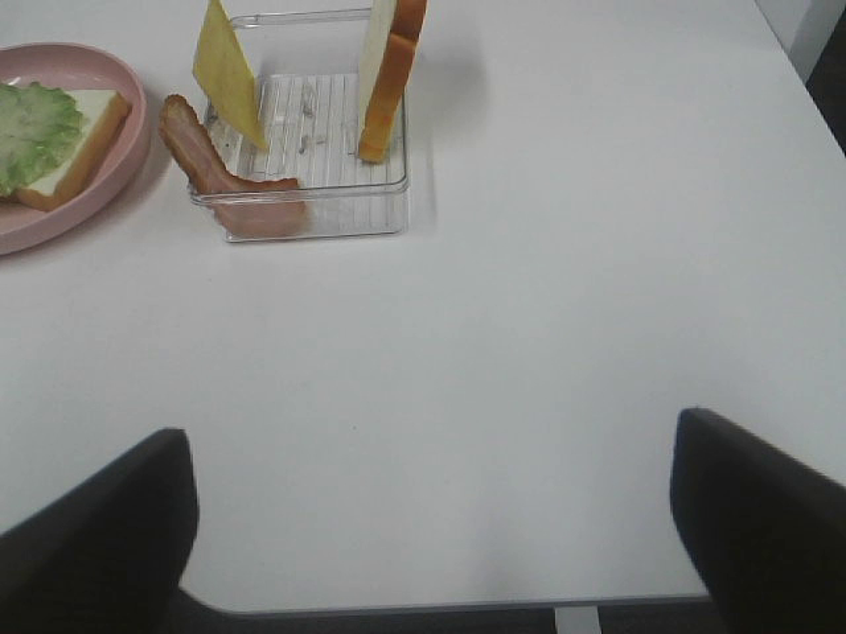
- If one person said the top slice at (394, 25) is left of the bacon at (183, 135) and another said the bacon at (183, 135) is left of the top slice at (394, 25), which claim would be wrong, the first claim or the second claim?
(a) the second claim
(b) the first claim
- (b)
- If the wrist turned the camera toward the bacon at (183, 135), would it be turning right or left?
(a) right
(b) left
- (b)
